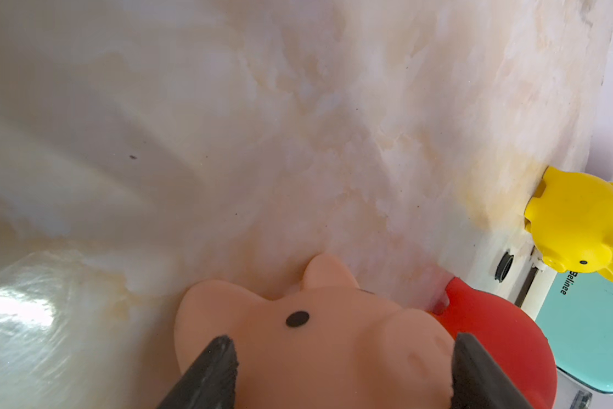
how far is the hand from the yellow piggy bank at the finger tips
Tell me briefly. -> The Euclidean distance from the gripper fingertips to the yellow piggy bank is 0.434 m.
